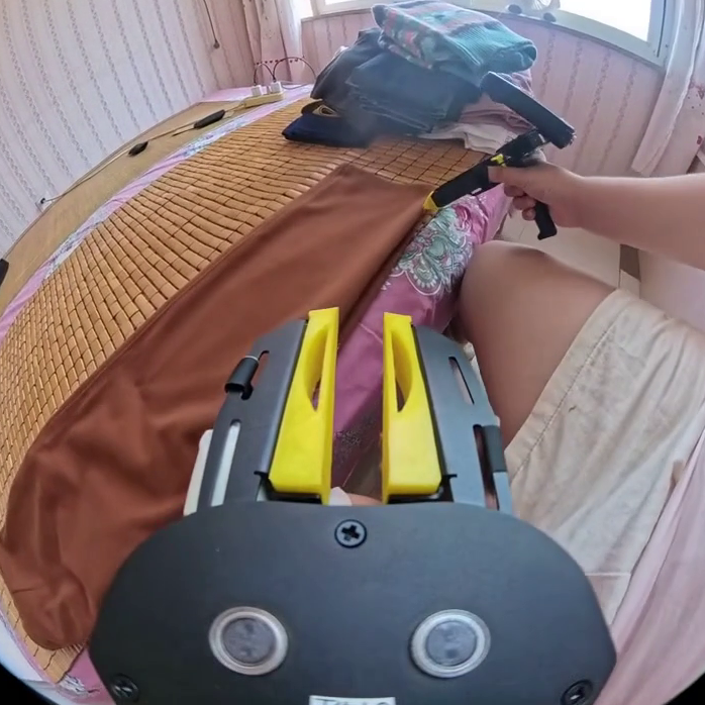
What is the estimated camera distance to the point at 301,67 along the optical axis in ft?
4.090

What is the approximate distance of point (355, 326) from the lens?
33.6 centimetres

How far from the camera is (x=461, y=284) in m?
0.398

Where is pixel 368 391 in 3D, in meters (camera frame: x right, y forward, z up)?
(0.018, 0.340, -0.047)

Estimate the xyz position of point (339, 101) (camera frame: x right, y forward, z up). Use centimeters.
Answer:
(-3.9, 53.5, 62.8)

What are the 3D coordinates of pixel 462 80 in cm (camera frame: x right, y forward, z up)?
(23.0, 38.4, 56.0)

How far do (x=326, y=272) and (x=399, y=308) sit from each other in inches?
4.28

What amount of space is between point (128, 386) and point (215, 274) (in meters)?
0.205

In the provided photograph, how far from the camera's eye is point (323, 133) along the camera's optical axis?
0.563 meters

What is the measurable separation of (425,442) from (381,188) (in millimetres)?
488

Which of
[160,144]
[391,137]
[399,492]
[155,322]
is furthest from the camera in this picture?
[160,144]

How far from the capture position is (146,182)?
0.661 metres

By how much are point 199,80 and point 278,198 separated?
182.5cm

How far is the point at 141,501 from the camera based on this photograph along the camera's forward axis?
0.250 m

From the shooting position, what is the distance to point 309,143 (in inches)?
23.37

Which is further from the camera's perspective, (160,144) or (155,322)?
(160,144)

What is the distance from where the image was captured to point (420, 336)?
0.104m

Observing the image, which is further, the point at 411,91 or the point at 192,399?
the point at 411,91

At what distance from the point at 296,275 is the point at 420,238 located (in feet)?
0.636

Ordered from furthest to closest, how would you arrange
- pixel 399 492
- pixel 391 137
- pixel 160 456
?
pixel 391 137, pixel 160 456, pixel 399 492

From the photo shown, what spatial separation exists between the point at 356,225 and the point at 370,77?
42.6 cm

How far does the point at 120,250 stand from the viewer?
0.490m

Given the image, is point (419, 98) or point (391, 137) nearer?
point (419, 98)
